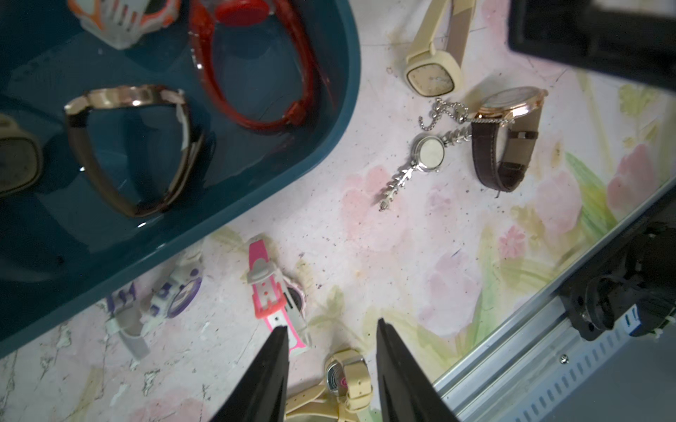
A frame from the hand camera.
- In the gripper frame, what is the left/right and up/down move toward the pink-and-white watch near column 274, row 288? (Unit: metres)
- You'd move 0.036 metres to the left and 0.020 metres down.
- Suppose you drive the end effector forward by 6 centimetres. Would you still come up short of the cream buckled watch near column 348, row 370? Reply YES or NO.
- NO
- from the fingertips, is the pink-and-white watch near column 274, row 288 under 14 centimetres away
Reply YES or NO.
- YES
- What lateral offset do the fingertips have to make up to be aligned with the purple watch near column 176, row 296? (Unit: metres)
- It's 0.092 metres to the left.
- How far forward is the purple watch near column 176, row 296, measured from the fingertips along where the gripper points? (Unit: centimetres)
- Something like 3.9 centimetres.
